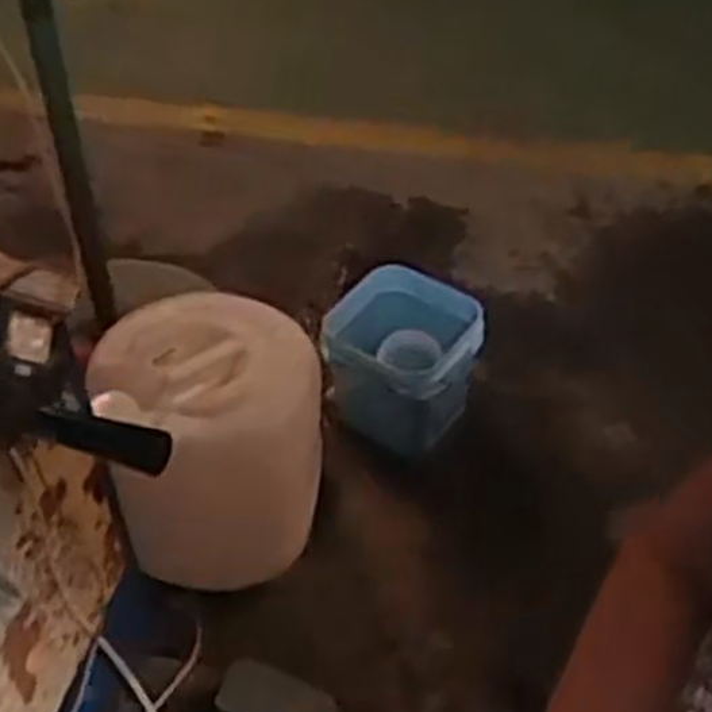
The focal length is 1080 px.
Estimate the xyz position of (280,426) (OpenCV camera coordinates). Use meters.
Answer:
(-0.096, 0.090, 1.388)

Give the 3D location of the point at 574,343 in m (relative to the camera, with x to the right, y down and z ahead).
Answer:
(0.386, -0.021, 1.894)

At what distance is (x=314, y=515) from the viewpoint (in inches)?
59.80

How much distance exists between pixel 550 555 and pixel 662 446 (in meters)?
0.286

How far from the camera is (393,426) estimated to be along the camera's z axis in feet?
5.763

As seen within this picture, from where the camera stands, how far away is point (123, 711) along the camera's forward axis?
134.7 cm

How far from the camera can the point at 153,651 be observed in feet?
4.633

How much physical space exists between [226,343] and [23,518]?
1.657 ft

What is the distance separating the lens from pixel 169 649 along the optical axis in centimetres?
142.1

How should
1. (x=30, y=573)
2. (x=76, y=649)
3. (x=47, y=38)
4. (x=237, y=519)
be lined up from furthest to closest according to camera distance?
(x=237, y=519) → (x=47, y=38) → (x=76, y=649) → (x=30, y=573)

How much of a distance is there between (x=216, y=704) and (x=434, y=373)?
595mm

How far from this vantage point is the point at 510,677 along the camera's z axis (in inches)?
57.46

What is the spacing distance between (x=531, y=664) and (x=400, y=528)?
28.1 centimetres

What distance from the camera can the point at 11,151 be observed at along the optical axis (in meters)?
2.390

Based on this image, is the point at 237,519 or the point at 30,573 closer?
the point at 30,573

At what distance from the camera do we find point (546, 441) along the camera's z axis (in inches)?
70.34

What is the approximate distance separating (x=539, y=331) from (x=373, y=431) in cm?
37.2

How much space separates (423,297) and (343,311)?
0.130 m

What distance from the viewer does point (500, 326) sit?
1.886 m

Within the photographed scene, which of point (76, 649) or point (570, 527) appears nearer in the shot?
point (76, 649)

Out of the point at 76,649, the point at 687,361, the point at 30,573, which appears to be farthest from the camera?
the point at 687,361

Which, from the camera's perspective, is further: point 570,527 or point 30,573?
point 570,527

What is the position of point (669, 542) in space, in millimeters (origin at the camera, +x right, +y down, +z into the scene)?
(123, 73, 421)
